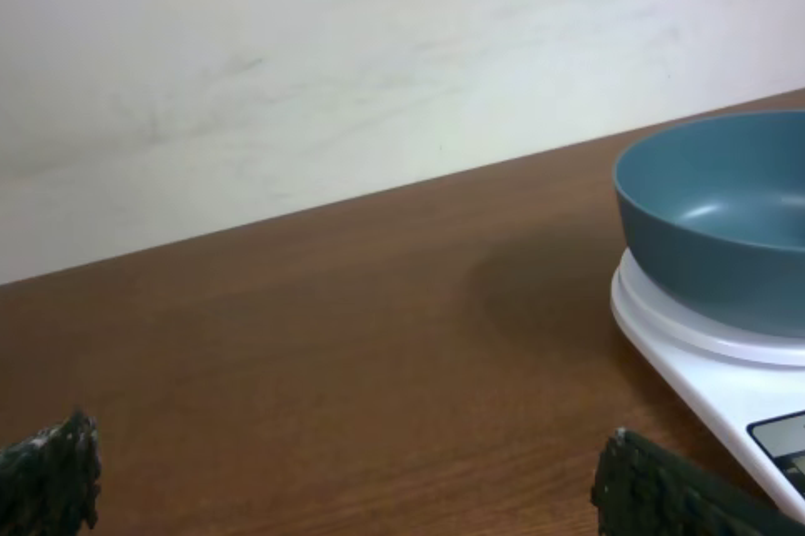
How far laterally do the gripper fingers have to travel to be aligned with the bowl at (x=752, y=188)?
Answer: 25.8cm right
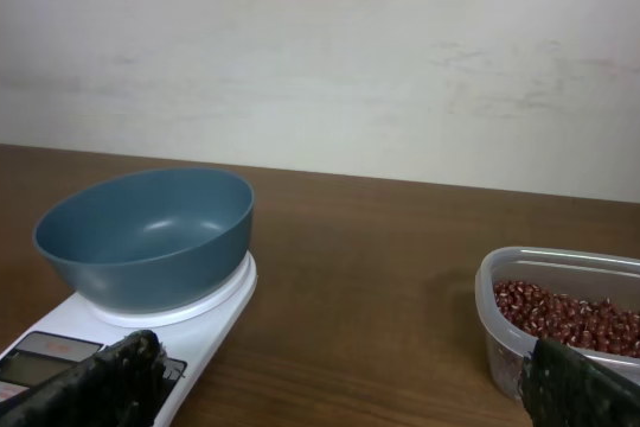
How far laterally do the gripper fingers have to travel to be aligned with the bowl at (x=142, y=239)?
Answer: 20.9cm left
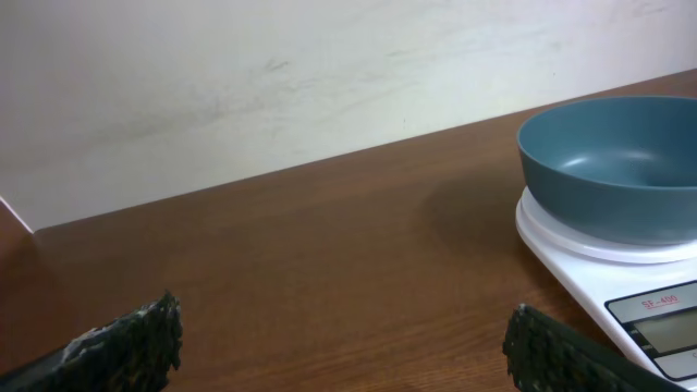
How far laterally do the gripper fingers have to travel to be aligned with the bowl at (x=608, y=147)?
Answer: 25.8cm right
